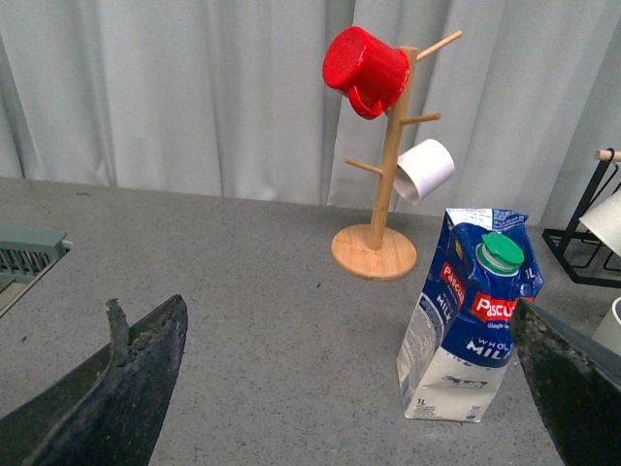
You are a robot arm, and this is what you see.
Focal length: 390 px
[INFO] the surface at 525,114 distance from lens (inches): 23.5
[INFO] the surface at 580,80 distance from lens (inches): 22.4
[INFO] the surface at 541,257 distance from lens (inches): 24.5
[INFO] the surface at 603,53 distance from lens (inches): 21.7
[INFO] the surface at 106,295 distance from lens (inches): 19.4
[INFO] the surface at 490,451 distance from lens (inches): 14.0
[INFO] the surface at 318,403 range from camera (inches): 15.2
